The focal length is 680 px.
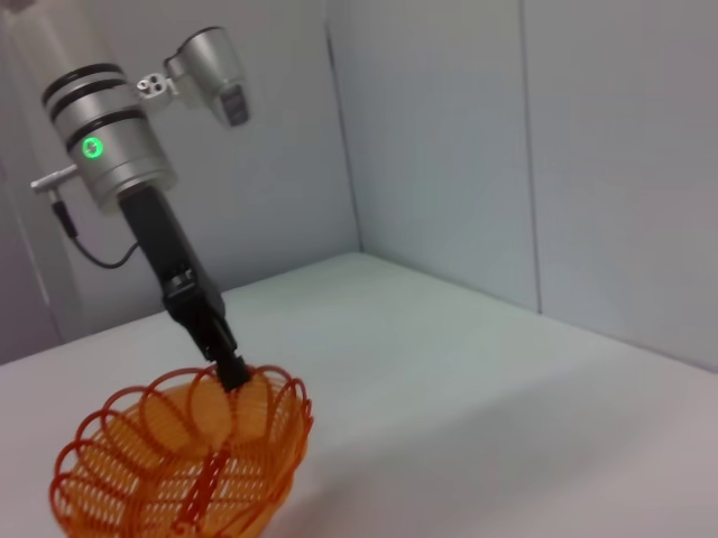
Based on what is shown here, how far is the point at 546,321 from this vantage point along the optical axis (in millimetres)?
645

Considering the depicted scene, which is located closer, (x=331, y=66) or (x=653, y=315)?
(x=653, y=315)

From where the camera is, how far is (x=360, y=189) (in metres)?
0.980

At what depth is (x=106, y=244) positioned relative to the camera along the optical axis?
2.815 feet

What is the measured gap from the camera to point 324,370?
24.68 inches

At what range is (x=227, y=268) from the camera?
93.3cm

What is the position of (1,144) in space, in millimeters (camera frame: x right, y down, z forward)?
(-430, -150, 809)

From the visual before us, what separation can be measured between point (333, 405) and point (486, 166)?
305mm

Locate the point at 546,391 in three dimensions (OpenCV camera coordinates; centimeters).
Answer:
(13.8, 9.3, 52.4)

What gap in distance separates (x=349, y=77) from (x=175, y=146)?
0.249 metres

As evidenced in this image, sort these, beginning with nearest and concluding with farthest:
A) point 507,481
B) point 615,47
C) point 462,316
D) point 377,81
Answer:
point 507,481, point 615,47, point 462,316, point 377,81

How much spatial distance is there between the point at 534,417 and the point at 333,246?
0.557m

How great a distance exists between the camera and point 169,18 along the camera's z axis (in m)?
0.843

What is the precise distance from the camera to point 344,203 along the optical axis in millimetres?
1000

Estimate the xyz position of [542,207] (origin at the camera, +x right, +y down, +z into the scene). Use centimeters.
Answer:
(16.9, -6.0, 65.4)

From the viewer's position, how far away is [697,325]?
528 mm

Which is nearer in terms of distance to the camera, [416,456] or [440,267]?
[416,456]

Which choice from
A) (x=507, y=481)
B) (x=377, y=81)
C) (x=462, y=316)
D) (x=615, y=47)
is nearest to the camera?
(x=507, y=481)

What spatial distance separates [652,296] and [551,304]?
0.356 feet

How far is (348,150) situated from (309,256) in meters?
0.163

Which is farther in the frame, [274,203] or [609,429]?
[274,203]

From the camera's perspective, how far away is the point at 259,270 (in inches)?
37.59

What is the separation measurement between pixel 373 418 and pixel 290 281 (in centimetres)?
40.3
